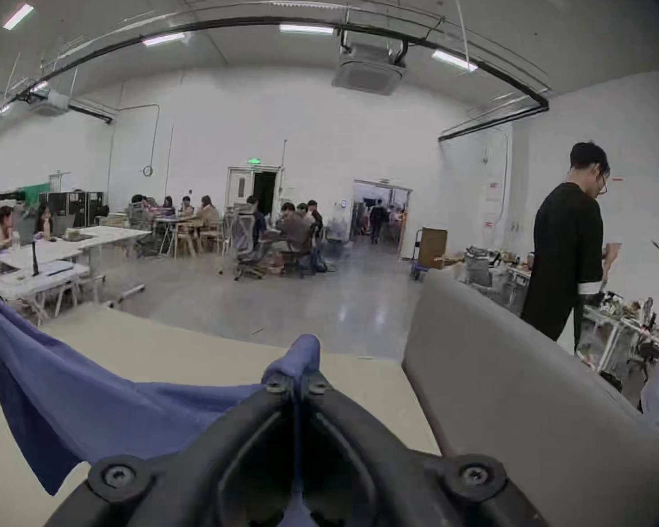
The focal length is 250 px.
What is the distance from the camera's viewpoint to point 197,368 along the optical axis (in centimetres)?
94.2

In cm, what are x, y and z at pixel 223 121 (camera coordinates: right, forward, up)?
(-286.0, 598.5, 403.6)

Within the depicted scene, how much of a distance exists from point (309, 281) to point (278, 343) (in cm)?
199.6

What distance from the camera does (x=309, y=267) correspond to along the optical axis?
15.667 feet

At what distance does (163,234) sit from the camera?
14.278ft

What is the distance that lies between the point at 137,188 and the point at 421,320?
27.532 ft

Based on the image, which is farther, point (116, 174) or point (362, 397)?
point (116, 174)

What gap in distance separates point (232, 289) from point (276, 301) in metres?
0.675

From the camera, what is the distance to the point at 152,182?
6.096 meters

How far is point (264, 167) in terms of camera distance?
21.145 feet

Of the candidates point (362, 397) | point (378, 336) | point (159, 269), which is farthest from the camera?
point (159, 269)

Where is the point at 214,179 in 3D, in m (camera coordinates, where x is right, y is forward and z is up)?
(-3.161, 6.355, 2.393)

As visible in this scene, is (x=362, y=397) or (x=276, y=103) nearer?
(x=362, y=397)

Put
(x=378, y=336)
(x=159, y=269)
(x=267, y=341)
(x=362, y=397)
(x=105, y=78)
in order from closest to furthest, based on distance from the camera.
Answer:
1. (x=362, y=397)
2. (x=267, y=341)
3. (x=378, y=336)
4. (x=159, y=269)
5. (x=105, y=78)

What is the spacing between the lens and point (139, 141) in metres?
5.728

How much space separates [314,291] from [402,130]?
18.198 feet

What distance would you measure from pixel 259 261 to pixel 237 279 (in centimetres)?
44.8

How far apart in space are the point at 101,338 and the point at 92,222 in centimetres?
796.6

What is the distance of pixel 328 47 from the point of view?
4.823m

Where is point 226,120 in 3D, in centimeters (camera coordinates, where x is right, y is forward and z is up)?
(-279.3, 598.7, 405.5)

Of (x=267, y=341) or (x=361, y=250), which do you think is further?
(x=361, y=250)

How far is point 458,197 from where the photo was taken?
23.316ft

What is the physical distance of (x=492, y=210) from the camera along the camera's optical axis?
658.3cm
